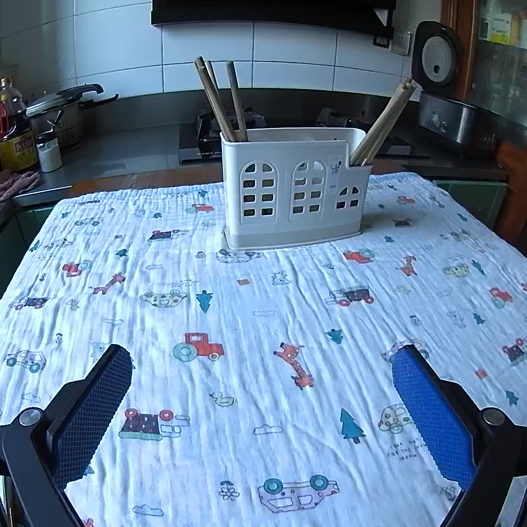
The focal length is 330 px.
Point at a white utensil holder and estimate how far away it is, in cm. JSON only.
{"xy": [292, 185], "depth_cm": 38.6}
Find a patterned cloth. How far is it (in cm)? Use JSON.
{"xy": [263, 461], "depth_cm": 20.4}
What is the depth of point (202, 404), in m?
0.24
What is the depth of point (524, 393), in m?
0.23
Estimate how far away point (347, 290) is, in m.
0.36
